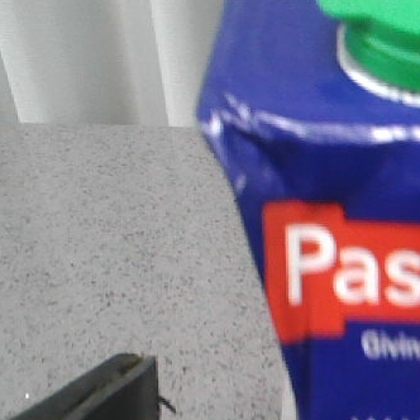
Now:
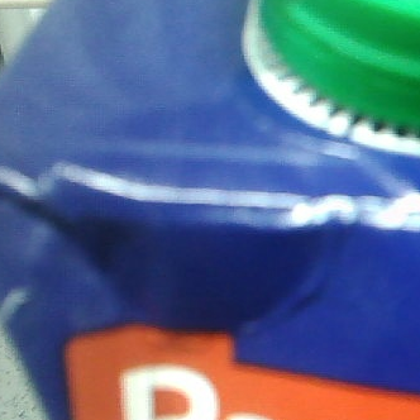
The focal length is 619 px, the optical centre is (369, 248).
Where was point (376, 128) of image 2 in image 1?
moved
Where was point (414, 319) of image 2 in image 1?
moved
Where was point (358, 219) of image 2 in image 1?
moved
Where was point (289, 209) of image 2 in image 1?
moved
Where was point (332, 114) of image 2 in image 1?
moved
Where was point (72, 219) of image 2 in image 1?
moved
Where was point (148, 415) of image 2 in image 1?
moved
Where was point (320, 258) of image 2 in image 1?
moved
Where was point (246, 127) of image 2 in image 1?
moved
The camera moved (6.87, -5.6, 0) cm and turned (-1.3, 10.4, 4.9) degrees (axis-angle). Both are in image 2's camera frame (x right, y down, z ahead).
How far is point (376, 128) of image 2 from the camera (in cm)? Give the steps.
In image 1: it moved, so can't triangulate
Estimated depth: about 5.0 cm
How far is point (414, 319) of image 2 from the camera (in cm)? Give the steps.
In image 1: it moved, so can't triangulate
Estimated depth: about 4.7 cm
